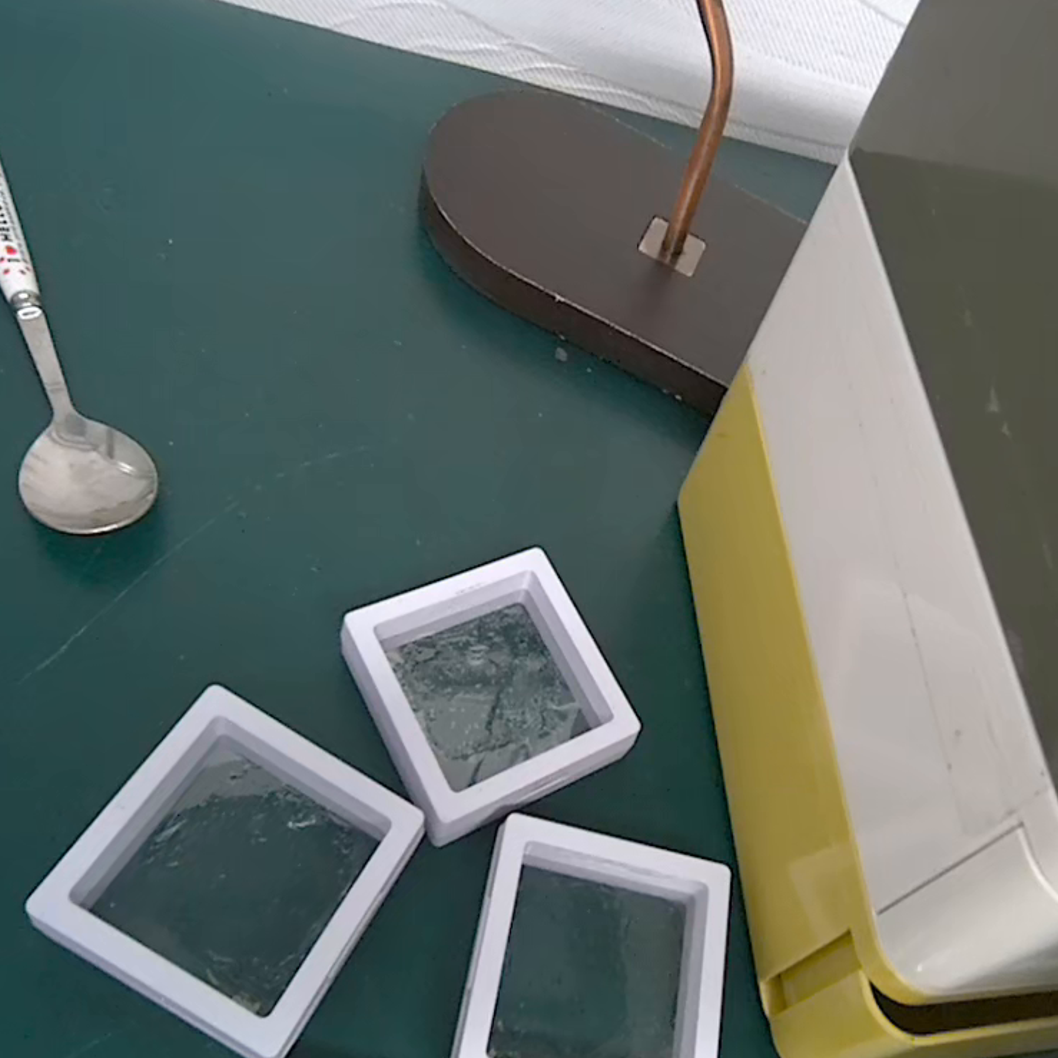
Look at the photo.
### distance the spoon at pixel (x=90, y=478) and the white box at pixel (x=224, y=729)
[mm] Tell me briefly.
It comes to 85 mm.

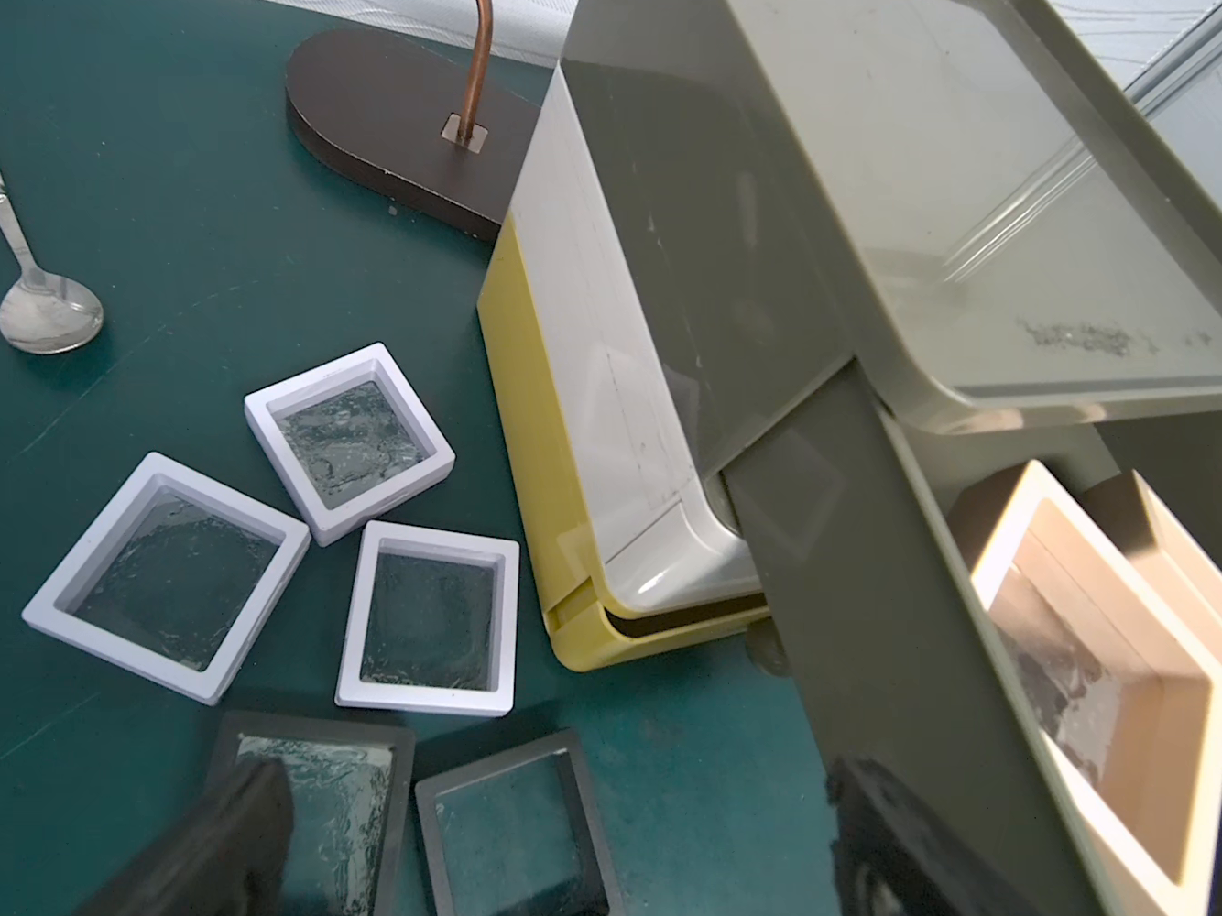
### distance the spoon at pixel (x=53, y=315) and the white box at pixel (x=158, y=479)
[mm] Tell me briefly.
It comes to 84 mm.

